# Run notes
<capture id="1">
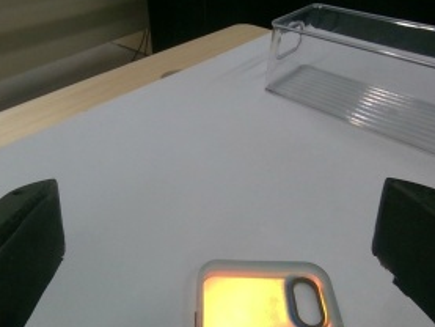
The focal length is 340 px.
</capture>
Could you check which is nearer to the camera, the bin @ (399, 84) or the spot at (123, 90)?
The bin @ (399, 84).
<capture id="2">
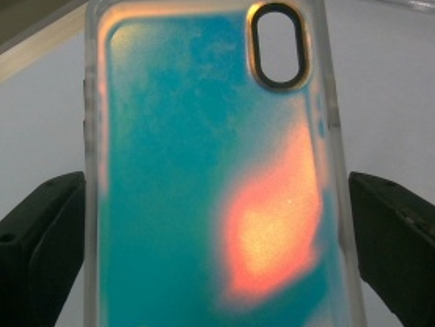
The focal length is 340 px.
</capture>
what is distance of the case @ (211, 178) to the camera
86mm.
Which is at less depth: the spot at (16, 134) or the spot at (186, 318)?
The spot at (186, 318).
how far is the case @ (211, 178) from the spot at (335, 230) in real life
33mm.
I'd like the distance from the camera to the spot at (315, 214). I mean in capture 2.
86mm.
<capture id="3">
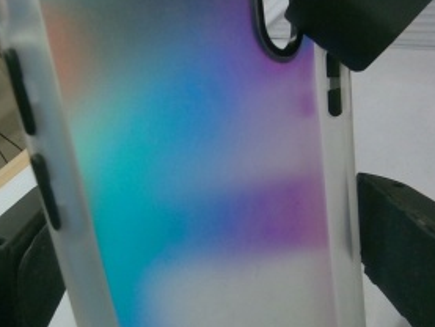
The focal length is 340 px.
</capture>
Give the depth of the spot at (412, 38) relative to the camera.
256mm.
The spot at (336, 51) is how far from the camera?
82mm.
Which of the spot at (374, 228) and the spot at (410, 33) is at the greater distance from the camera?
The spot at (410, 33).
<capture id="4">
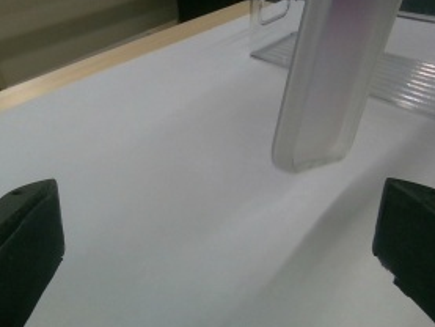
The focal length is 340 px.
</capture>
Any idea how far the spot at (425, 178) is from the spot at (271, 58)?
207mm.
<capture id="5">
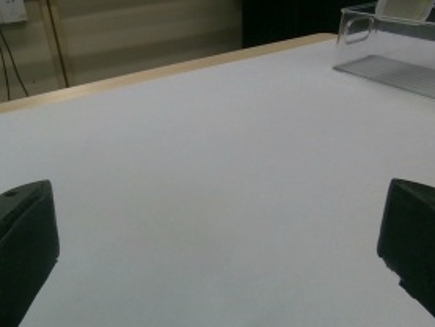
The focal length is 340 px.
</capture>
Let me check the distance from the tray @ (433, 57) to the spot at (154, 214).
339mm.
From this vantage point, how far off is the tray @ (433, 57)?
380mm.
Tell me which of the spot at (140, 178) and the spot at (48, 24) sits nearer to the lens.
The spot at (140, 178).
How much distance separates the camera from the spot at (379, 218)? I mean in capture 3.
82mm.
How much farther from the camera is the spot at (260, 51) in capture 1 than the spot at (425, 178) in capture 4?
238mm.
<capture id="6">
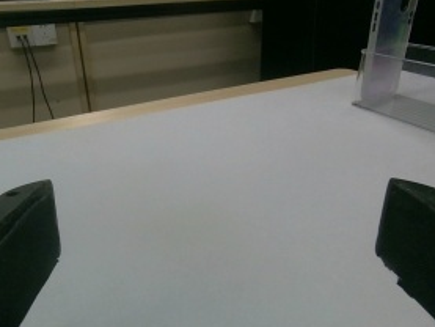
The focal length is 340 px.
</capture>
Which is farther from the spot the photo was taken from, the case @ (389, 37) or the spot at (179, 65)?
The spot at (179, 65).
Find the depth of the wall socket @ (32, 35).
1216mm.
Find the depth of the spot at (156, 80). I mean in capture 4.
363mm.
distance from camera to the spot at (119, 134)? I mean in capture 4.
290mm.
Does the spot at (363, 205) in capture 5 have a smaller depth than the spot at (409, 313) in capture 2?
Nope.
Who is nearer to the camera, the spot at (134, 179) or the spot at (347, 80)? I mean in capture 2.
The spot at (134, 179).
